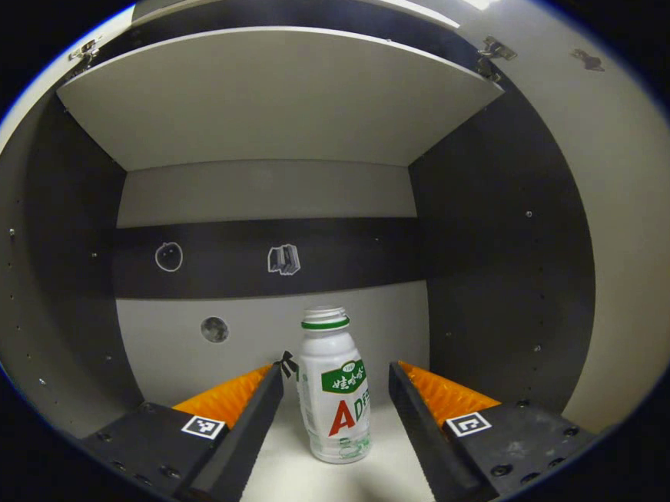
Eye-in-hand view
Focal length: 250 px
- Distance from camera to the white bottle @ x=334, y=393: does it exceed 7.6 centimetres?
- yep
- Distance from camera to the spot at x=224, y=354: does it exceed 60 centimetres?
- nope
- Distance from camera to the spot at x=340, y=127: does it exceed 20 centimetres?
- yep
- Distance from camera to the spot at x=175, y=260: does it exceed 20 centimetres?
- yep
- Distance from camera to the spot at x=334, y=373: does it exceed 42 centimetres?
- nope
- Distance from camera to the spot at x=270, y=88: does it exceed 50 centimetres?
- nope
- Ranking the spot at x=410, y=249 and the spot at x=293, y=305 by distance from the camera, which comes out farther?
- the spot at x=410, y=249
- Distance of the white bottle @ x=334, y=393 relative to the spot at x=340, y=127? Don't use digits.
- thirty-four centimetres
